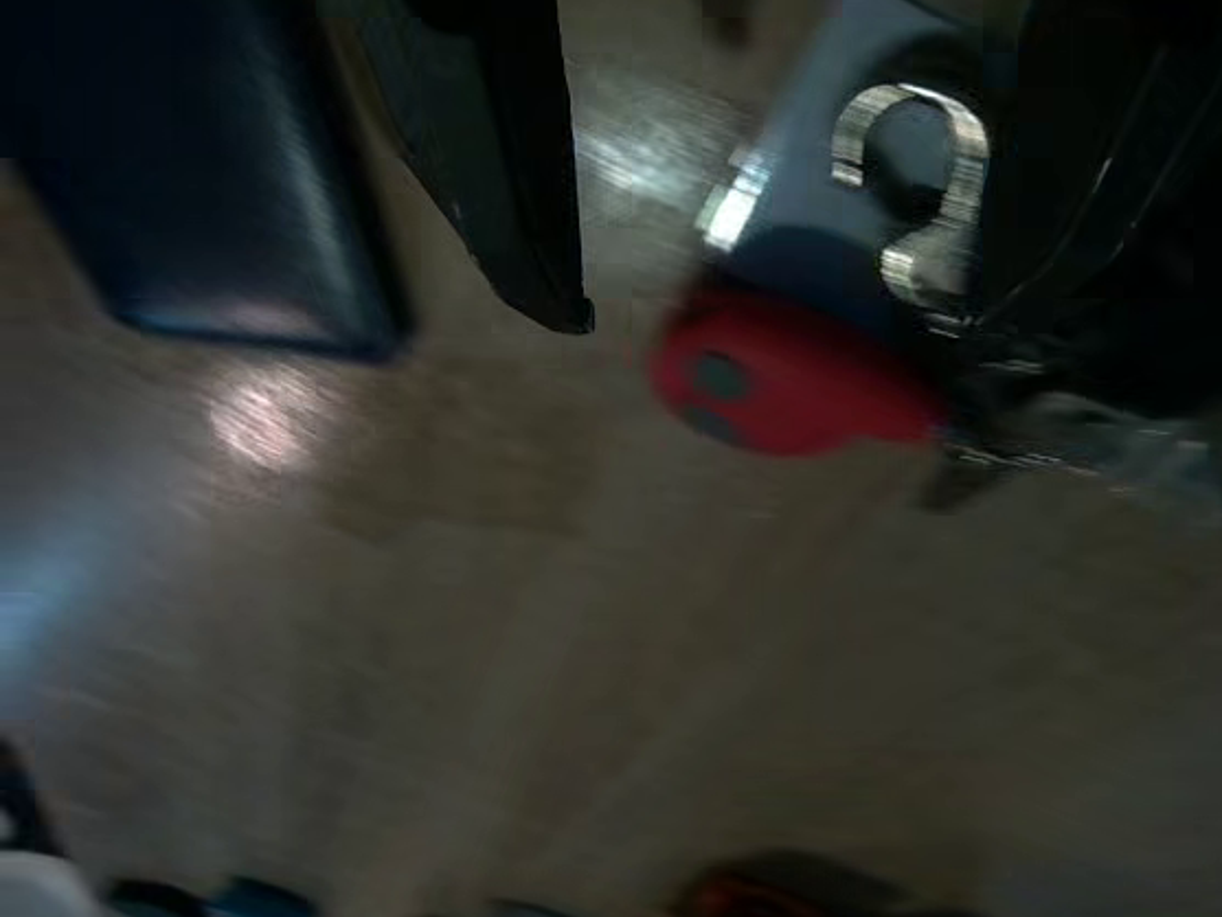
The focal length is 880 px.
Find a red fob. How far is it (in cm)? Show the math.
Location: (790, 376)
Edges: (663, 333), (922, 439)
Apparent span = sqrt((922 - 663)^2 + (439 - 333)^2) = 280 px
Physical span ≈ 5.1 cm
Distance from the camera = focal length * physical span / apparent span = 880 * 5.1 / 280 = 16.0 cm
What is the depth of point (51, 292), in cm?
19.3
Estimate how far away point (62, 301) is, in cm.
19.5
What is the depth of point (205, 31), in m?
0.138
